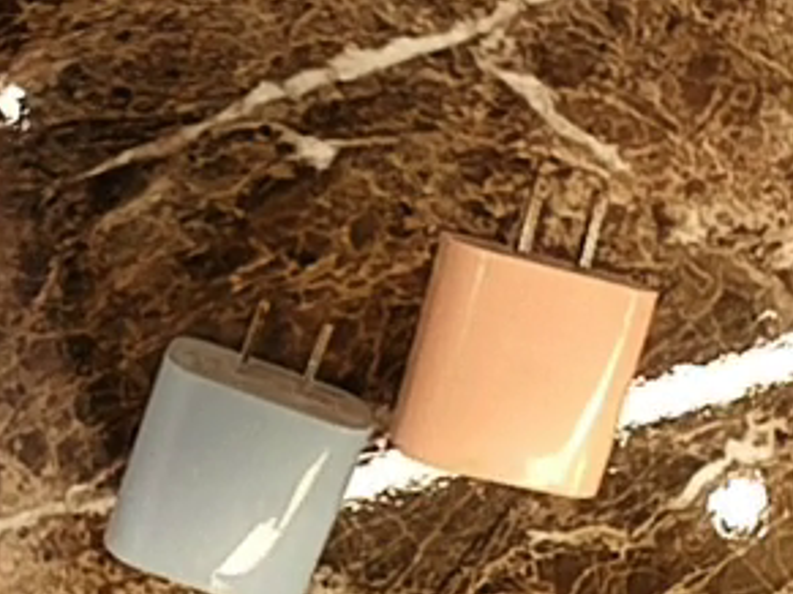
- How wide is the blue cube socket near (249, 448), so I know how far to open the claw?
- 4.0 cm
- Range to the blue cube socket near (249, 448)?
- 17.0 cm
